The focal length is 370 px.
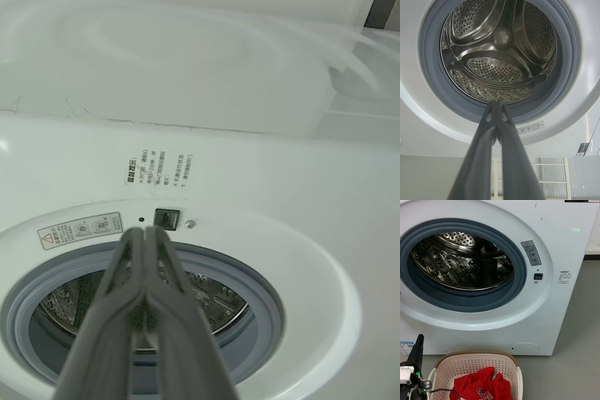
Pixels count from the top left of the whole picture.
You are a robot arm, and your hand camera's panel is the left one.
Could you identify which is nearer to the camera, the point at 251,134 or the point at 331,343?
the point at 251,134

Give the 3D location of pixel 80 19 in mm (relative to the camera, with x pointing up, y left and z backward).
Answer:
(248, 163, -497)

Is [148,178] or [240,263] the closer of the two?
[148,178]

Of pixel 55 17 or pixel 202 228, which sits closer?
pixel 202 228

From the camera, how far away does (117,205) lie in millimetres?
322

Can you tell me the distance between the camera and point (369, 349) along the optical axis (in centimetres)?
47.7

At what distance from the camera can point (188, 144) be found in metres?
0.277

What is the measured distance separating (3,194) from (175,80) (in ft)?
0.602

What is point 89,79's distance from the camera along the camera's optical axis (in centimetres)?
31.7

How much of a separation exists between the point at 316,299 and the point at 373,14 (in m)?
0.674

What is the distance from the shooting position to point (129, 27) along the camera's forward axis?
1.625 ft

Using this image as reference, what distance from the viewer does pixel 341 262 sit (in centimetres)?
37.3

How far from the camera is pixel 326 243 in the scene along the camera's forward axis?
0.354 meters

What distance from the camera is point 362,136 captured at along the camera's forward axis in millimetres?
310

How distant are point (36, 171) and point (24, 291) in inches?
6.75

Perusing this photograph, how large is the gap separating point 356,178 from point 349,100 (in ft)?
0.314

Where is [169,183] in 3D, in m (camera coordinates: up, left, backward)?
(0.014, 0.025, -0.293)

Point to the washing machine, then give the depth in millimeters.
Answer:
(302, 176), 307 millimeters
